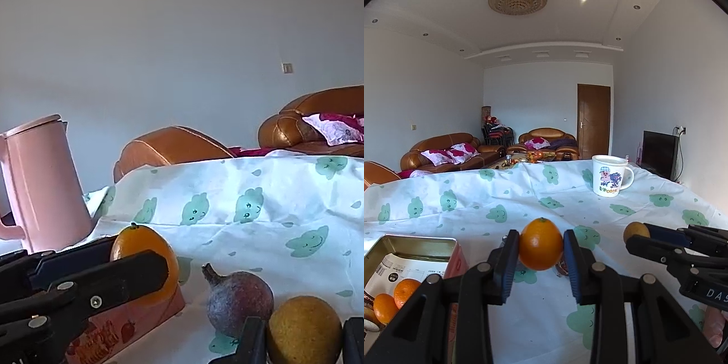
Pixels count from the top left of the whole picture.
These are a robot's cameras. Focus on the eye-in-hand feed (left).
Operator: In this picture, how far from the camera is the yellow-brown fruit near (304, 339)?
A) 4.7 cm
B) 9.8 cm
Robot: B
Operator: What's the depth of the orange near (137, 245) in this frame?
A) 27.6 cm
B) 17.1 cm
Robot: B
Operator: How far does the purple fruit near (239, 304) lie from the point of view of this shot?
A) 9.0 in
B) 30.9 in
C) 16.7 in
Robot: A
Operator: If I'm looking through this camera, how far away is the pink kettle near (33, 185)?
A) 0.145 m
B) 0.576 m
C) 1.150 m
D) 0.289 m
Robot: B
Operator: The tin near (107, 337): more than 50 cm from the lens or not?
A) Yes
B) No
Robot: B
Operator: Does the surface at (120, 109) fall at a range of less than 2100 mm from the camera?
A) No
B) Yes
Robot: A
